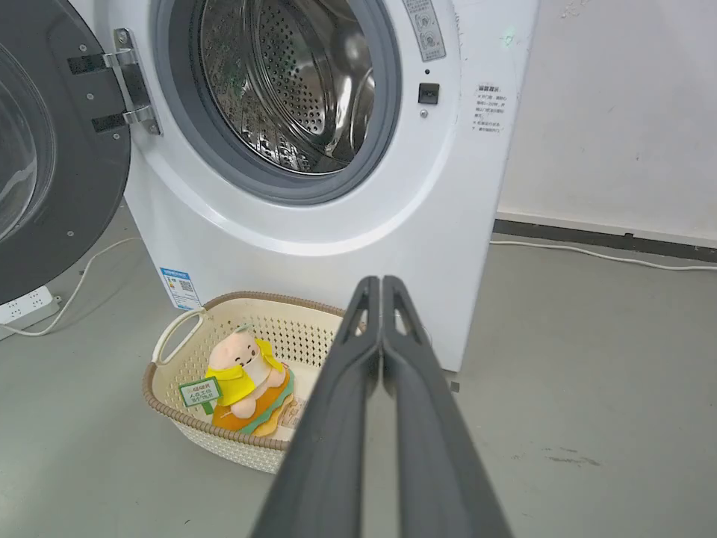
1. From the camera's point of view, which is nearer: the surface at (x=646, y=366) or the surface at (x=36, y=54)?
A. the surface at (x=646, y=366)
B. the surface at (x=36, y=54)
B. the surface at (x=36, y=54)
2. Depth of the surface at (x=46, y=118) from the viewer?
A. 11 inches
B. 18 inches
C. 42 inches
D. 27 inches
B. 18 inches
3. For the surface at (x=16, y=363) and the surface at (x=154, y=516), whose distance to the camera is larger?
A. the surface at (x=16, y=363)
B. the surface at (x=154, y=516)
A. the surface at (x=16, y=363)
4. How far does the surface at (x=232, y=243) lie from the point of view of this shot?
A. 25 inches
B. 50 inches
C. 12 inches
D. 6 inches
A. 25 inches
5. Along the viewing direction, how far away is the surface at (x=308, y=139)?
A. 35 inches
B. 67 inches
A. 35 inches
